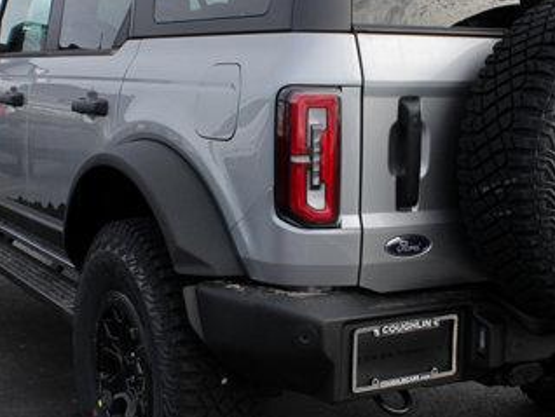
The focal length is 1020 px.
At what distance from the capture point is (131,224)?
316 cm

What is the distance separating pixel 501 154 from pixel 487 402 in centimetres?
187

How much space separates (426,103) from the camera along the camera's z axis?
268 cm

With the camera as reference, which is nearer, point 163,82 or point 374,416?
point 163,82

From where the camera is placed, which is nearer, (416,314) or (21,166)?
(416,314)

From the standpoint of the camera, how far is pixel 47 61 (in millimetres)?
4130

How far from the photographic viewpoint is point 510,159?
2.50 meters

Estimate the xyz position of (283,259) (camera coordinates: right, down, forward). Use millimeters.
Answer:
(16, 130, 2609)

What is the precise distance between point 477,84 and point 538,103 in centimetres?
22

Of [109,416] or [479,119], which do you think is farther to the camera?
[109,416]

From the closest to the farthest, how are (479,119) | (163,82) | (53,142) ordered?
(479,119) < (163,82) < (53,142)

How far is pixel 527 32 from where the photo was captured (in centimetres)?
257

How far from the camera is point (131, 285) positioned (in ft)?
9.90

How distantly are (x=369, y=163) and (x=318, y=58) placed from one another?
11.7 inches

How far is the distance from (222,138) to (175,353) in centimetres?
61

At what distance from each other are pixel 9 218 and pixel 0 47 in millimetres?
836

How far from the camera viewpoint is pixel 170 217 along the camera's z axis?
2.83 metres

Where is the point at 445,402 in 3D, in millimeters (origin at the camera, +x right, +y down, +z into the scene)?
(685, 788, 4118)

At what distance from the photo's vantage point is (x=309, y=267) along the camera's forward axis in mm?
2603

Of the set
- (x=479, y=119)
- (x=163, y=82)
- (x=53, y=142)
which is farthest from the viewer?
(x=53, y=142)

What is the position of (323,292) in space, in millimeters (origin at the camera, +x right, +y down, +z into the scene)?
(120, 218, 2642)

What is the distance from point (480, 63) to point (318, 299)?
785mm

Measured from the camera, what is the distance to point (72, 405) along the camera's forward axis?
161 inches
